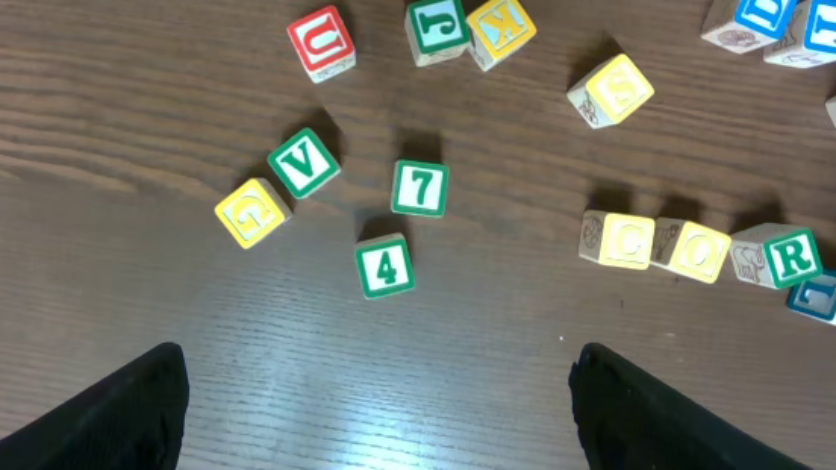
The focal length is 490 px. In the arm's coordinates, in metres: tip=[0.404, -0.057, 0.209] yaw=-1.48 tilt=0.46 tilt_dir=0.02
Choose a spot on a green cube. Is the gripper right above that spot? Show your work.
Green cube: pixel (303, 164)
Going straight down, the gripper lands at: (363, 256)
Offset right in the picture ~ -0.033 m
Offset up in the picture ~ 0.052 m
Picture right, in the arm's axes = (cos(yaw), sin(yaw)) = (cos(-1.48), sin(-1.48)) = (0.091, -0.996)
Picture up, in the arm's axes = (-sin(yaw), cos(yaw)) = (0.996, 0.091)
Move = offset right * picture right + offset up * picture up = -0.033 * (0.091, -0.996) + 0.052 * (0.996, 0.091) = (0.049, 0.038) m
Goal = tip + move = (0.404, -0.057) + (0.049, 0.038) = (0.453, -0.019) m
Distance to move = sqrt(0.049**2 + 0.038**2) = 0.062 m
Lined up (within 0.02 m)? 0.062 >= 0.02, so no
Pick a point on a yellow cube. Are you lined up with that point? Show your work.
Yellow cube: pixel (253, 211)
Going straight down, the gripper lands at: (363, 256)
Offset right in the picture ~ -0.062 m
Offset up in the picture ~ 0.026 m
Picture right, in the arm's axes = (cos(yaw), sin(yaw)) = (cos(-1.48), sin(-1.48)) = (0.091, -0.996)
Picture up, in the arm's axes = (-sin(yaw), cos(yaw)) = (0.996, 0.091)
Move = offset right * picture right + offset up * picture up = -0.062 * (0.091, -0.996) + 0.026 * (0.996, 0.091) = (0.020, 0.064) m
Goal = tip + move = (0.404, -0.057) + (0.020, 0.064) = (0.424, 0.007) m
Distance to move = sqrt(0.020**2 + 0.064**2) = 0.067 m
Lined up (within 0.02 m)? 0.067 >= 0.02, so no
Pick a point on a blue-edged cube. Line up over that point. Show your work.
Blue-edged cube: pixel (751, 12)
Going straight down, the gripper lands at: (363, 256)
Offset right in the picture ~ 0.222 m
Offset up in the picture ~ 0.141 m
Picture right, in the arm's axes = (cos(yaw), sin(yaw)) = (cos(-1.48), sin(-1.48)) = (0.091, -0.996)
Picture up, in the arm's axes = (-sin(yaw), cos(yaw)) = (0.996, 0.091)
Move = offset right * picture right + offset up * picture up = 0.222 * (0.091, -0.996) + 0.141 * (0.996, 0.091) = (0.161, -0.208) m
Goal = tip + move = (0.404, -0.057) + (0.161, -0.208) = (0.565, -0.265) m
Distance to move = sqrt(0.161**2 + (-0.208)**2) = 0.263 m
Already lined up (within 0.02 m)? 0.263 >= 0.02, so no
